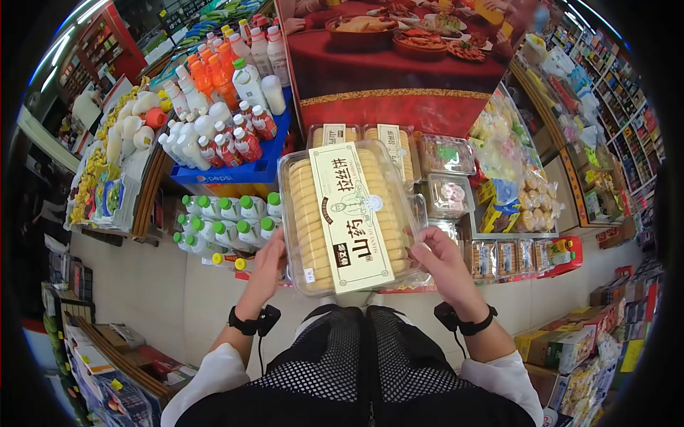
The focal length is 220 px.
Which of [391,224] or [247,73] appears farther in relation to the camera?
[247,73]

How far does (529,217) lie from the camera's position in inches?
27.05

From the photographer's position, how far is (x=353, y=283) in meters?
0.299

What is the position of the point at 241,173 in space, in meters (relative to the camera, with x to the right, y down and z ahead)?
(-0.325, -0.144, 0.682)

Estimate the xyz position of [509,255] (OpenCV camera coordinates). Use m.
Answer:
(0.726, 0.167, 0.699)

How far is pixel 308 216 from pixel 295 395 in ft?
0.863

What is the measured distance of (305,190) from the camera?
364mm

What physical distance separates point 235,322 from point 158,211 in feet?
5.238

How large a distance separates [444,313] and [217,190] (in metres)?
0.948

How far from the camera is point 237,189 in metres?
0.862

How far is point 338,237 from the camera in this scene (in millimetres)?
324

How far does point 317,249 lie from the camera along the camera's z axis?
325 millimetres

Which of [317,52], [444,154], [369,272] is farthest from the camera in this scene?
[444,154]

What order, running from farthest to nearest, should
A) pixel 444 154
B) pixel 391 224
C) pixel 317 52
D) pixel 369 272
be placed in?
pixel 444 154
pixel 317 52
pixel 391 224
pixel 369 272

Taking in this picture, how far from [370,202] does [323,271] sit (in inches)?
5.13

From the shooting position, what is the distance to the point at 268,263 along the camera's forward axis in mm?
333

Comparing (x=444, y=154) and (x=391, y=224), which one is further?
(x=444, y=154)

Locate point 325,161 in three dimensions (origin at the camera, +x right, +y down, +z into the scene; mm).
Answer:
(-21, -96, 379)

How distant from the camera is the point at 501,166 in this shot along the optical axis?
2.159 feet

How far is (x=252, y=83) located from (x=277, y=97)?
0.111 m

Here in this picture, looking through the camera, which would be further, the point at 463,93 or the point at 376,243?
the point at 463,93

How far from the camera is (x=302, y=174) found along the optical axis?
1.235 feet

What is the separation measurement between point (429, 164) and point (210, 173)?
817 mm
